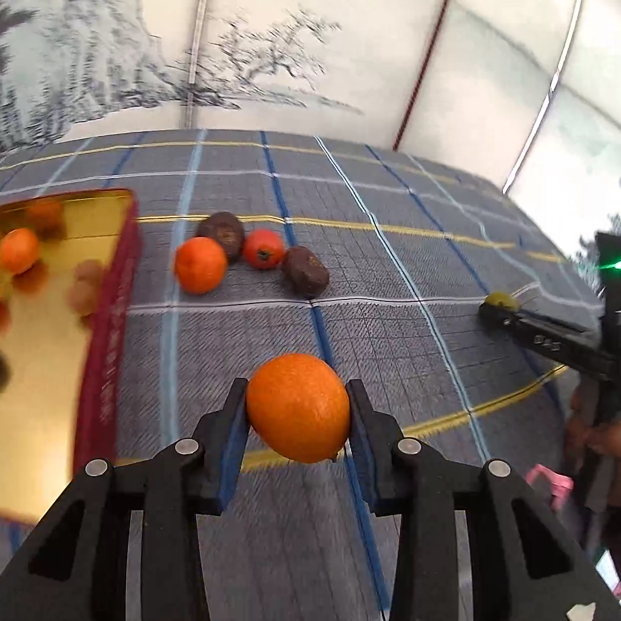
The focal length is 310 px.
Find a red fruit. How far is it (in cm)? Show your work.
Pixel: (264, 249)
Opposite edges: (257, 269), (270, 230)
Size in pixels = sqrt((270 - 257)^2 + (269 - 230)^2) = 41 px
Actual size: about 3.2 cm
Depth = focal length * actual size / size in pixels = 310 * 3.2 / 41 = 24.2 cm
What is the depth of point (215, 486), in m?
0.064
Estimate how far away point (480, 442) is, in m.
0.178
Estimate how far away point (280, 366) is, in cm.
10.2
